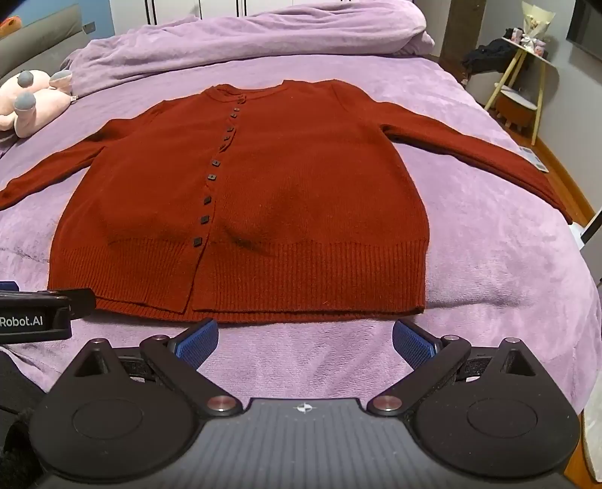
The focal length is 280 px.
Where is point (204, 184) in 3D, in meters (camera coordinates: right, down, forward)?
(-0.120, -0.086, 0.316)

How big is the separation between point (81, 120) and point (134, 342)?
2.356 ft

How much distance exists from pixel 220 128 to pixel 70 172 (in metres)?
0.30

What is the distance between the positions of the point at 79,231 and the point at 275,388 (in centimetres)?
29.7

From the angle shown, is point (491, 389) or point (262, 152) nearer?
point (491, 389)

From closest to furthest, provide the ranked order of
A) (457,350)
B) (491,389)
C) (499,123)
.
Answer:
(491,389)
(457,350)
(499,123)

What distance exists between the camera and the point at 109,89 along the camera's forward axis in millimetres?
674

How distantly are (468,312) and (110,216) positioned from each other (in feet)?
1.31

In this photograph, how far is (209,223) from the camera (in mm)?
275

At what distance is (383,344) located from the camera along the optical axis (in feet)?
0.75

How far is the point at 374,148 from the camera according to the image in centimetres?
35.5

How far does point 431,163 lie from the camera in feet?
1.15

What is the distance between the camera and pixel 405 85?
21.42 inches

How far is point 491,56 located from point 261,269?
94.58 inches

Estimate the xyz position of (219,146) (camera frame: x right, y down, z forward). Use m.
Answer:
(-0.122, -0.157, 0.370)

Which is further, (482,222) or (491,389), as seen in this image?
(482,222)

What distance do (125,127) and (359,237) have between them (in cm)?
50.7

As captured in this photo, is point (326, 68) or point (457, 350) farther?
point (326, 68)

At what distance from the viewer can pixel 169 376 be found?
0.210 ft

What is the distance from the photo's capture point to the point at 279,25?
747 mm

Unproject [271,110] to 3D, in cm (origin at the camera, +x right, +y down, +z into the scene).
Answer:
(-5.7, -24.8, 43.4)

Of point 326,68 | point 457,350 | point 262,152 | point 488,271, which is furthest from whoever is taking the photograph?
point 326,68

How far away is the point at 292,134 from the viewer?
0.38 meters
